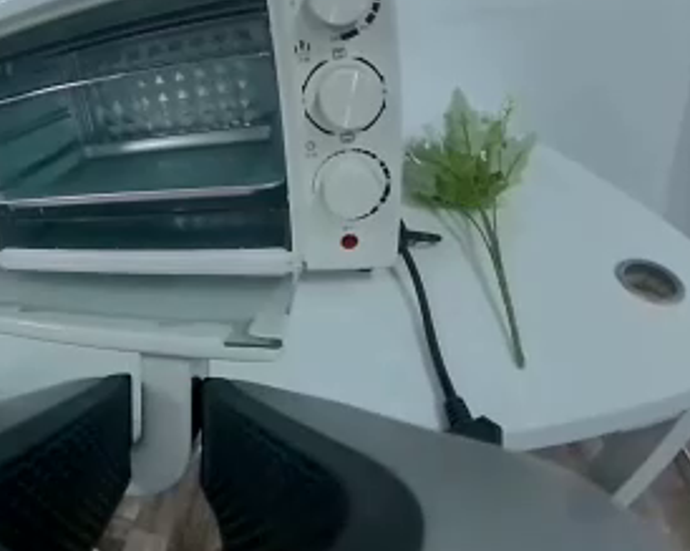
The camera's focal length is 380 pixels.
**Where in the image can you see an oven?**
(152, 114)

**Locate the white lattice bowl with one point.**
Not visible.

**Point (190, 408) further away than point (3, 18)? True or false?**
False.

